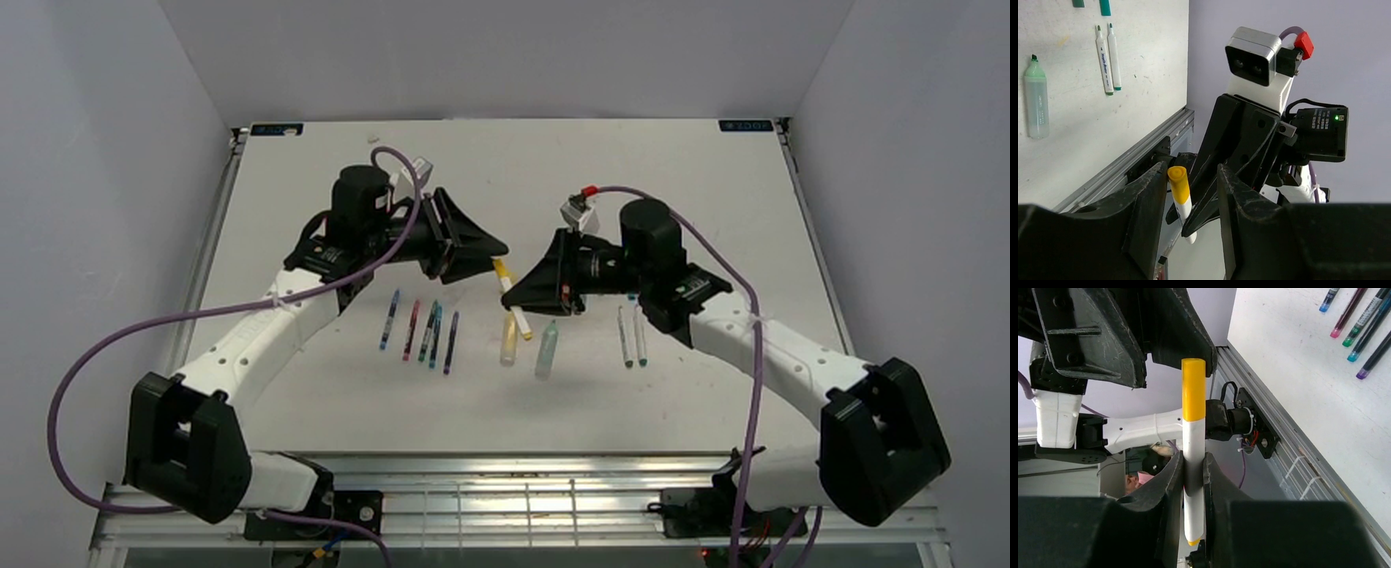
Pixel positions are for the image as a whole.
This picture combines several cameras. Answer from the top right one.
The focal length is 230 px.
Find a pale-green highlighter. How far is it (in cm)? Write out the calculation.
Location: (1035, 99)
Endpoints: (1033, 54), (1039, 138)
Size in pixels = √((1039 - 1033)² + (138 - 54)²) = 84 px
True size ≈ 10.2 cm
Depth = focal length × true size / size in pixels = 230 × 10.2 / 84 = 27.9 cm
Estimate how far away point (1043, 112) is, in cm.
28.8
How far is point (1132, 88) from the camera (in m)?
0.476
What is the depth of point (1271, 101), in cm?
21.1
